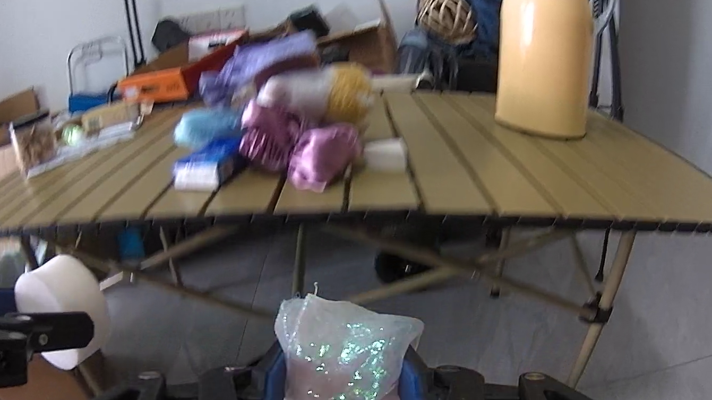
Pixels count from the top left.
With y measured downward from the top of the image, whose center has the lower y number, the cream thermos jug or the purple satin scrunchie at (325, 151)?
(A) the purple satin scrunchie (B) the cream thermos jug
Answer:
B
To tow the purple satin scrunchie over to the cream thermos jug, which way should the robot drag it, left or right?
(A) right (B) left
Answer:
A
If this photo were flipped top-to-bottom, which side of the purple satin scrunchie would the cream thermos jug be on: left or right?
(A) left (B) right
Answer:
B
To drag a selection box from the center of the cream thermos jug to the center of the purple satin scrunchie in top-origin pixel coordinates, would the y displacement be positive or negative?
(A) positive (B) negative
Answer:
A
